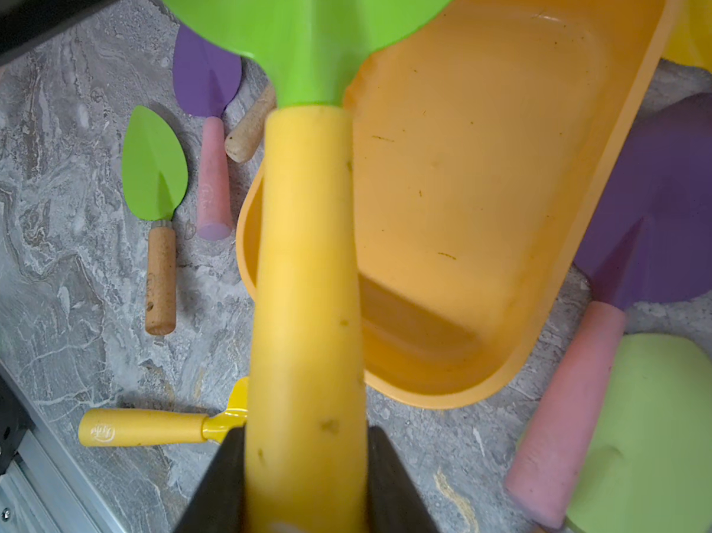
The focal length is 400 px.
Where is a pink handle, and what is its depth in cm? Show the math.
Pixel: (541, 478)
Edges: (529, 516), (602, 303)
Apparent span = sqrt((602 - 529)**2 + (516 - 303)**2) = 225 px
Actual span ~ 10.4 cm
Distance = focal length * actual span / apparent span = 400 * 10.4 / 225 = 18.5 cm
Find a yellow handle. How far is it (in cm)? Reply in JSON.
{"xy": [305, 444], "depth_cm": 6.0}
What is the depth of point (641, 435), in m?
0.20
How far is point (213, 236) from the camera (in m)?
0.30
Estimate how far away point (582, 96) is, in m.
0.24
